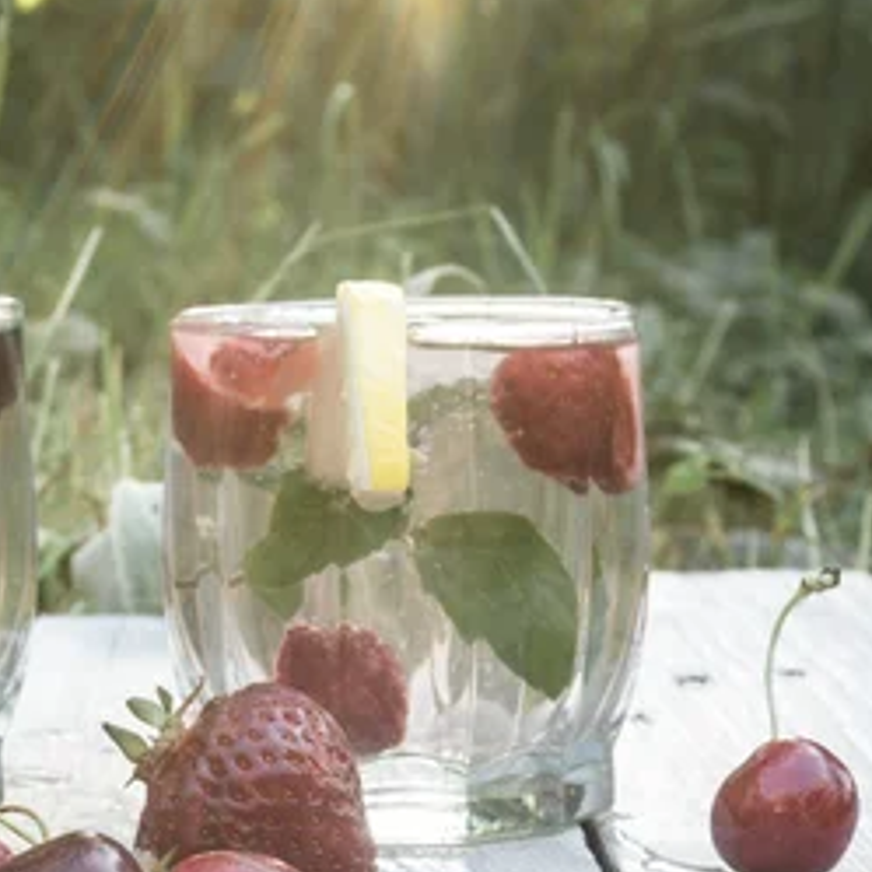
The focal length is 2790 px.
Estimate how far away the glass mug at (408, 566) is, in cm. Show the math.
Edges: (398, 289), (398, 846)
Actual span ≈ 9.1 cm
Span in pixels = 846 − 289 = 557 px
Distance = focal length × actual span ÷ span in pixels = 2790 × 9.1 ÷ 557 = 45.6 cm
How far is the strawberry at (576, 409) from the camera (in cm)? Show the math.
Edges: (493, 413), (642, 413)
Actual span ≈ 2.4 cm
Span in pixels = 642 − 493 = 149 px
Distance = focal length × actual span ÷ span in pixels = 2790 × 2.4 ÷ 149 = 44.9 cm
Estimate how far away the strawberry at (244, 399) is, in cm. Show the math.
Edges: (170, 371), (316, 371)
Actual span ≈ 2.4 cm
Span in pixels = 316 − 170 = 146 px
Distance = focal length × actual span ÷ span in pixels = 2790 × 2.4 ÷ 146 = 45.9 cm
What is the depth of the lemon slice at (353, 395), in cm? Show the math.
Edges: (356, 281), (363, 506)
Actual span ≈ 3.5 cm
Span in pixels = √((363 − 356)² + (506 − 281)²) = 225 px
Distance = focal length × actual span ÷ span in pixels = 2790 × 3.5 ÷ 225 = 43.4 cm
